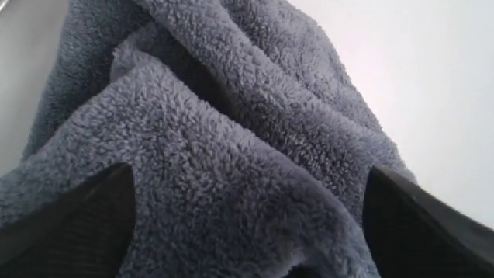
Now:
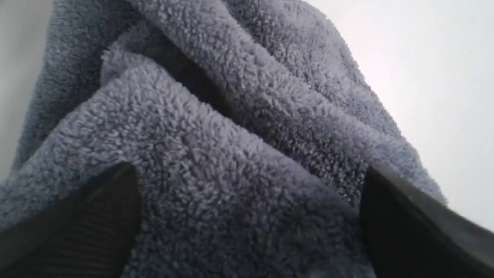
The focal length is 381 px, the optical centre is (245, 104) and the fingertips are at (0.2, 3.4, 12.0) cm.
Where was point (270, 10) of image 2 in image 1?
[266, 17]
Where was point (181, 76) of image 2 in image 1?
[185, 74]
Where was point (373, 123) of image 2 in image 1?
[357, 119]
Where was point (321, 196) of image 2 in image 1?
[305, 186]
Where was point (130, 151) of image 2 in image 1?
[135, 141]
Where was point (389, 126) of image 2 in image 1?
[371, 122]
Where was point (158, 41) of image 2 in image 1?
[165, 41]
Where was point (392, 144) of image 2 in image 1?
[373, 138]
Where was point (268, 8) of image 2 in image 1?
[265, 15]
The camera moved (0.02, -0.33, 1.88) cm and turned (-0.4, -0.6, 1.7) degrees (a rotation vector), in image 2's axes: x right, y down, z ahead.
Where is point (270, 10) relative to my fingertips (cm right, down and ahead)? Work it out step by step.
Same point in image 1: (266, 17)
Lens distortion: small
With the camera's turn undone = (266, 17) rotated by (0.4, 0.6, -1.7) degrees = (267, 13)
Parallax in x = 267 − 270 = -3 px, too small to triangulate
Depth by eye ≈ 15.7 cm
Right of the camera = (x − centre x) × depth / focal length = (270 − 245) × 15.7 / 381 = 1.0 cm
Down from the camera = (y − centre y) × depth / focal length = (10 − 104) × 15.7 / 381 = -3.9 cm
Offset = (right, down, depth) − fingertips = (1.0, -3.9, 15.7) − (0.2, 3.4, 12.0) = (0.8, -7.3, 3.7) cm
Between the fingers? no
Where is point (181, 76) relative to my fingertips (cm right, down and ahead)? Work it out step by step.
Same point in image 1: (185, 74)
Lens distortion: small
With the camera's turn undone = (185, 74) rotated by (0.4, 0.6, -1.7) degrees = (188, 73)
Parallax in x = 188 − 181 = 7 px, too small to triangulate
Depth by eye ≈ 15.1 cm
Right of the camera = (x − centre x) × depth / focal length = (181 − 245) × 15.1 / 381 = -2.5 cm
Down from the camera = (y − centre y) × depth / focal length = (76 − 104) × 15.1 / 381 = -1.1 cm
Offset = (right, down, depth) − fingertips = (-2.5, -1.1, 15.1) − (0.2, 3.4, 12.0) = (-2.7, -4.5, 3.1) cm
Between the fingers? no
